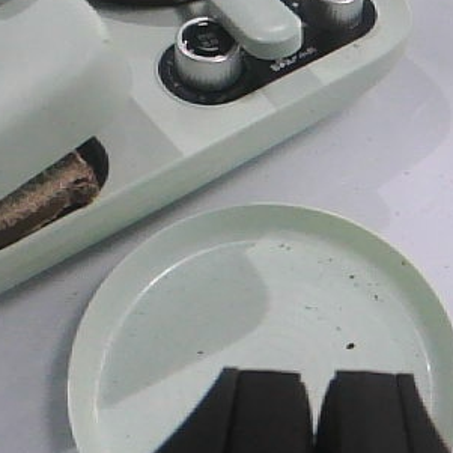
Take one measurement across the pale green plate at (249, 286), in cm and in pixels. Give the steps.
Physical span ≈ 18.2 cm
Opposite edges: (71, 361), (444, 312)
Span in the image = √((444 − 71)² + (361 − 312)²) = 376 px
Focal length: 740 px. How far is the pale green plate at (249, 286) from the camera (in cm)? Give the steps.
Depth = focal length × physical span / span in the image = 740 × 18.2 / 376 = 35.8 cm
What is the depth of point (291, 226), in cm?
40.0
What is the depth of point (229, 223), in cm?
39.2
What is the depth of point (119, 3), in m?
0.400
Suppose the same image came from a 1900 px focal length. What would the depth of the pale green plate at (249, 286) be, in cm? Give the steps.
Depth = focal length × physical span / span in the image = 1900 × 18.2 / 376 = 92.0 cm
